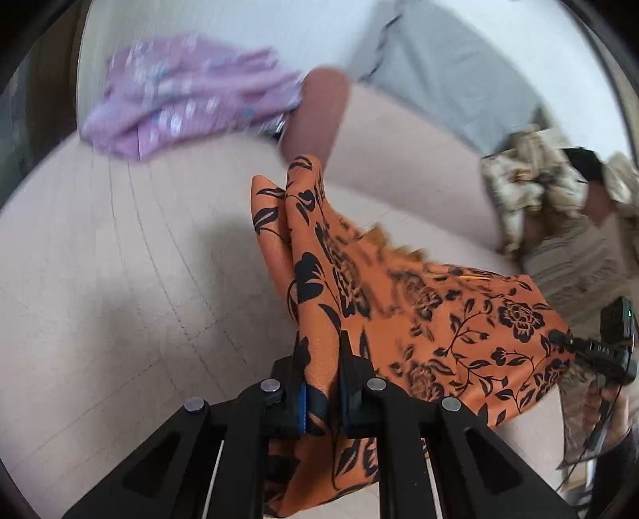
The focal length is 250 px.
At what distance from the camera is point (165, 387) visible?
0.155 metres

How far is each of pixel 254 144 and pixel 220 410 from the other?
0.477 m

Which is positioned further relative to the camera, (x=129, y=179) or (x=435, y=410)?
(x=129, y=179)

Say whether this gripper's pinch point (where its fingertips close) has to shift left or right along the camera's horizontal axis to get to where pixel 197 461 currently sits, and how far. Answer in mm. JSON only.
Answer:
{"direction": "left", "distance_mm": 32}

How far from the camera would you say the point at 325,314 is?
10.5cm

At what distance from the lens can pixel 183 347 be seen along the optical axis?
0.181 meters

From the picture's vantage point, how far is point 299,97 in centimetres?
40.8

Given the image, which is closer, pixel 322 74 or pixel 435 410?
pixel 435 410

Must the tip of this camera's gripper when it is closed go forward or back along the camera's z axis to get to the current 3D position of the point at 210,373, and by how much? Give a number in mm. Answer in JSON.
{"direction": "forward", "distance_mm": 48}

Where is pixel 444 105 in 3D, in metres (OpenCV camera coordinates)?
(0.330, -0.437, 0.472)

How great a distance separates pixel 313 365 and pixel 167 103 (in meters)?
0.459

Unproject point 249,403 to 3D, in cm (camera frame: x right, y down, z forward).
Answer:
(-2.1, 4.1, 6.6)

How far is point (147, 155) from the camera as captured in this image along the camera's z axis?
297 mm

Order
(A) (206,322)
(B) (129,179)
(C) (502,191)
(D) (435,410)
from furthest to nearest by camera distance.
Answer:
(C) (502,191) → (B) (129,179) → (A) (206,322) → (D) (435,410)

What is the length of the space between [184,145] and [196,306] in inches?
12.41

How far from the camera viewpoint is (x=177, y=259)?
0.228 metres

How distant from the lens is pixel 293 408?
0.070m

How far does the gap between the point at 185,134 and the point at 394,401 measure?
1.487 feet

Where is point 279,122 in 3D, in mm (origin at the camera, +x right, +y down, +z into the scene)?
(-81, -309, 436)

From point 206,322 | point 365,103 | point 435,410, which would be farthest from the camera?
point 365,103

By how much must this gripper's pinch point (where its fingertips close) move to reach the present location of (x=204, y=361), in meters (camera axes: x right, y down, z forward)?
(-0.096, 0.041, 0.052)

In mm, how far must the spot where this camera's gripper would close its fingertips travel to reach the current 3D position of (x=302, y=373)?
46

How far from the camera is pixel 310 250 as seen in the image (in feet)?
0.421

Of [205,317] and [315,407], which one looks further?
[205,317]

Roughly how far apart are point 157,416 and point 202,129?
423mm

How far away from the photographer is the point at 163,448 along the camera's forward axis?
0.045m

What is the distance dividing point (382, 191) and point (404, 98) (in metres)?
0.265
